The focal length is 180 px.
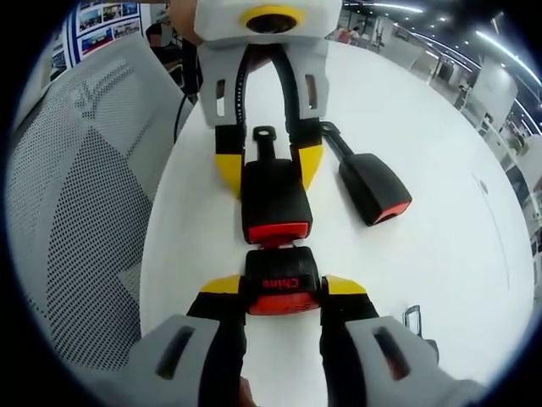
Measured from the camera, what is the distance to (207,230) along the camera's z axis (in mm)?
148

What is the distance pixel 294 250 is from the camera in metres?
0.12

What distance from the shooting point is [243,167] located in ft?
0.48

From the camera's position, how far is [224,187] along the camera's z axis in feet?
0.57

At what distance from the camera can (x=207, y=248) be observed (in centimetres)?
13.9

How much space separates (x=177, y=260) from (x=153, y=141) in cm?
17.3

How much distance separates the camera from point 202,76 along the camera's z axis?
0.09m

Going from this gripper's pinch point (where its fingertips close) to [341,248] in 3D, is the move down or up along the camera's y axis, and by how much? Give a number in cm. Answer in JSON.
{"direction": "up", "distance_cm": 2.3}

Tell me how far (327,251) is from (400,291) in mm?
84

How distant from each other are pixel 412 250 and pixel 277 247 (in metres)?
0.14

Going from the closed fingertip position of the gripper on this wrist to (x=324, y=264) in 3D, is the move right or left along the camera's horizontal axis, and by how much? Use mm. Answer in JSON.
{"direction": "right", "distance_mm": 35}

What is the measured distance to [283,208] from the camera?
0.13 meters

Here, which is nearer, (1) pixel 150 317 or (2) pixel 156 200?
(1) pixel 150 317

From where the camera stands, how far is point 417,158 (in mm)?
223

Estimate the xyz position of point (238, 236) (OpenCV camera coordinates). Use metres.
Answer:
(-0.031, 0.027, 0.147)

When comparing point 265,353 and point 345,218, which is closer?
point 265,353

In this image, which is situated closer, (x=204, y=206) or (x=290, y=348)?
(x=290, y=348)

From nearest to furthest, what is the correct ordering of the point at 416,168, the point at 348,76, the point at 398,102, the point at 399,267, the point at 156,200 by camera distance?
the point at 399,267, the point at 156,200, the point at 416,168, the point at 398,102, the point at 348,76

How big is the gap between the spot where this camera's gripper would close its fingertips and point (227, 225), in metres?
0.07

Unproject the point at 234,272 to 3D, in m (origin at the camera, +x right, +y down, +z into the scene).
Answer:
(-0.032, 0.054, 0.130)

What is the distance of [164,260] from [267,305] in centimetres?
9.7

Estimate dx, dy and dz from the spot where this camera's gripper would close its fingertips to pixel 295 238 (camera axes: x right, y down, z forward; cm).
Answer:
(1.1, -3.5, 0.9)

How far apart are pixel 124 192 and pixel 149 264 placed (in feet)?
0.30

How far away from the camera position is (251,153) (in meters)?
0.20

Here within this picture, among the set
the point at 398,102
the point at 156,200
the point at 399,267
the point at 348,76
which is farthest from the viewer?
the point at 348,76

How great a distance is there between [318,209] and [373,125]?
211 mm

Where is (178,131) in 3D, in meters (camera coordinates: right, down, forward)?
(-0.149, -0.110, 0.231)
